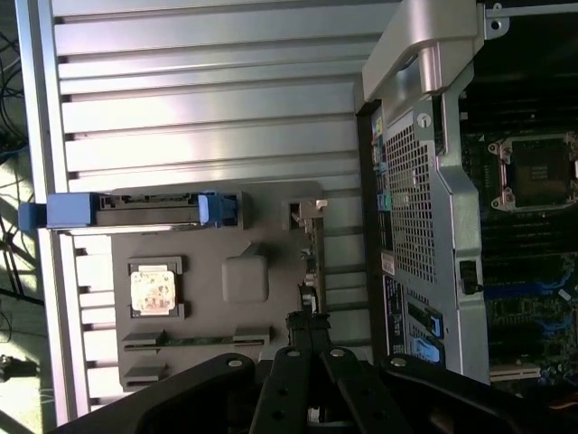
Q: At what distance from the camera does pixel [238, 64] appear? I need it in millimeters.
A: 366 mm
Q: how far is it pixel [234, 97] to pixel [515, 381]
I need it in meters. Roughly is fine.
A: 0.41 m
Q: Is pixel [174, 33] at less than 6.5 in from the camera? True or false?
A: false
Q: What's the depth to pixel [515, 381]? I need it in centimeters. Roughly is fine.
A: 36 cm
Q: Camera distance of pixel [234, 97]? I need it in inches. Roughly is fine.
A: 14 in
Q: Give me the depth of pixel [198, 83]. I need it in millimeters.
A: 366 mm
